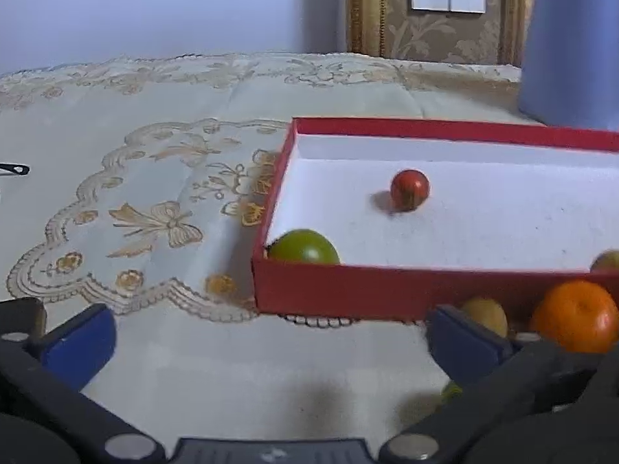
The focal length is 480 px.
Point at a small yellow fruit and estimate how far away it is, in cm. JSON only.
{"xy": [493, 312], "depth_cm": 19.1}
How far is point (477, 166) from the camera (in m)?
0.357
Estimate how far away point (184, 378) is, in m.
0.194
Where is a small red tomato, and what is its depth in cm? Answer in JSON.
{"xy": [410, 186], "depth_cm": 29.5}
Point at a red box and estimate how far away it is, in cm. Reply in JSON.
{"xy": [546, 195], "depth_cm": 31.5}
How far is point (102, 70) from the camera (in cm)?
70.8
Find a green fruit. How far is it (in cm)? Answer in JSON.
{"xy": [302, 244], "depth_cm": 22.6}
